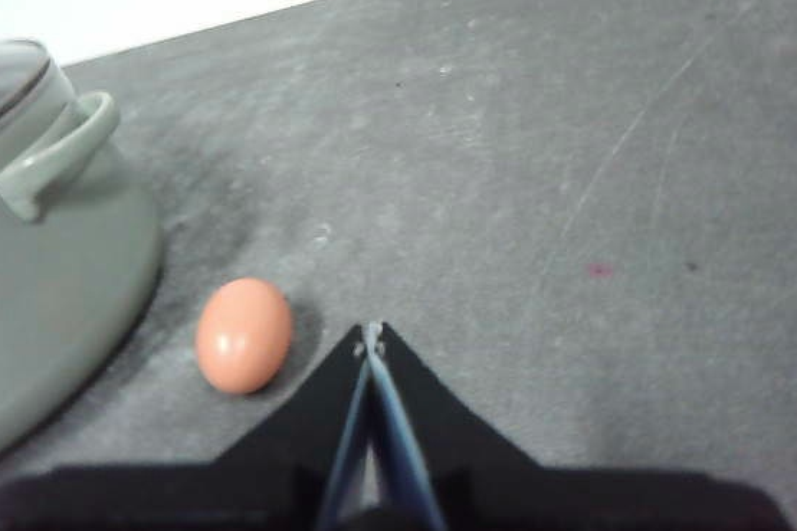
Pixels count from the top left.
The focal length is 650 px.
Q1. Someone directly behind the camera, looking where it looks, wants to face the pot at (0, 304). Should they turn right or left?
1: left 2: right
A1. 1

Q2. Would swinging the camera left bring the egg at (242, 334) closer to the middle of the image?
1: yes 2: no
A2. 1

